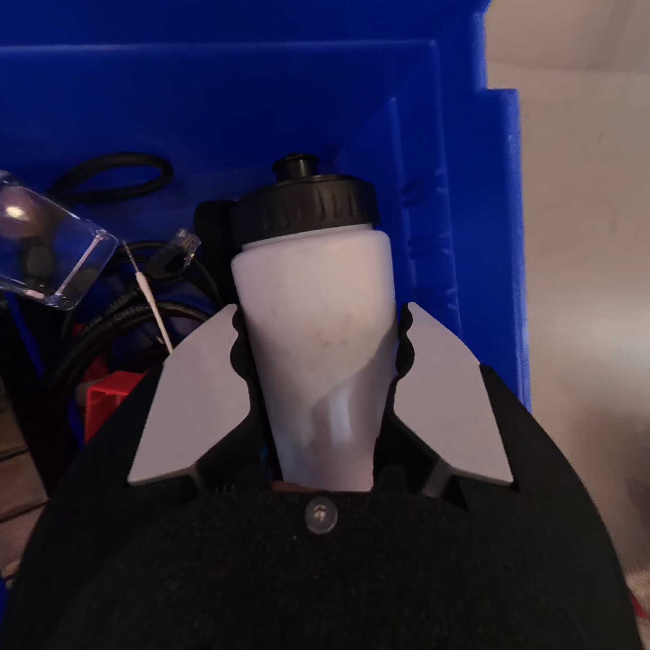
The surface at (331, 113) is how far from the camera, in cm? 12.0 cm
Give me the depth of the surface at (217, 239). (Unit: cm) 14.3 cm
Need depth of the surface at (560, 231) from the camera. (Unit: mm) 219 mm
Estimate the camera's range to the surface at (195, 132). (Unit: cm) 11.5 cm
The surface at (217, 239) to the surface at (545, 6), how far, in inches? 10.7 in
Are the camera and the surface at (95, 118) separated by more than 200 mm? no
